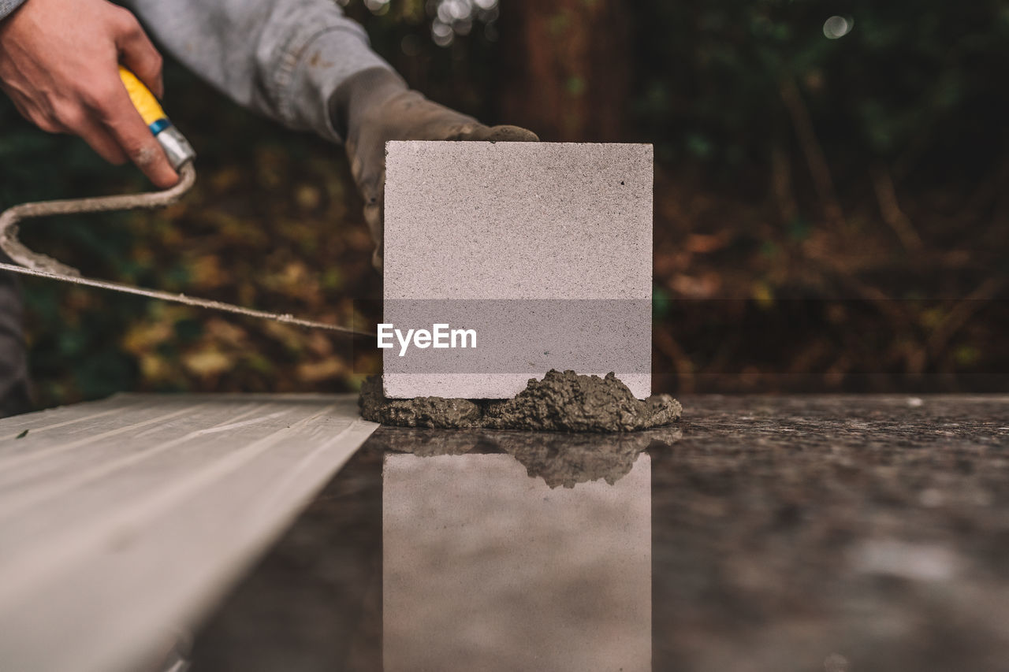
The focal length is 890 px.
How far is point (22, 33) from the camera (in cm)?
57.2
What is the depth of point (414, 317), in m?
0.524
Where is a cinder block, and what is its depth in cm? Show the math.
Pixel: (518, 265)
Endpoints: (385, 293), (651, 236)
Size in the image = √((651 - 385)² + (293 - 236)²) = 272 px
Real size ≈ 16.0 cm
Depth = focal length × real size / size in the image = 890 × 16.0 / 272 = 52.4 cm
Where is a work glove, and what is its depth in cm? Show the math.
Pixel: (396, 120)
Endpoints: (344, 144), (532, 132)
Size in the image = √((532 - 344)² + (144 - 132)²) = 188 px
Real size ≈ 13.1 cm
Depth = focal length × real size / size in the image = 890 × 13.1 / 188 = 62.0 cm
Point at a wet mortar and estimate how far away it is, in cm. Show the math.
Pixel: (530, 406)
Endpoints: (361, 409), (682, 409)
Size in the image = 682 - 361 = 321 px
Real size ≈ 18.9 cm
Depth = focal length × real size / size in the image = 890 × 18.9 / 321 = 52.4 cm
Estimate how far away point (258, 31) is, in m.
0.677
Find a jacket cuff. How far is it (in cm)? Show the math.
Pixel: (321, 76)
Endpoints: (281, 118), (363, 31)
Size in the image = √((363 - 281)² + (118 - 31)²) = 120 px
Real size ≈ 9.0 cm
Depth = focal length × real size / size in the image = 890 × 9.0 / 120 = 66.8 cm
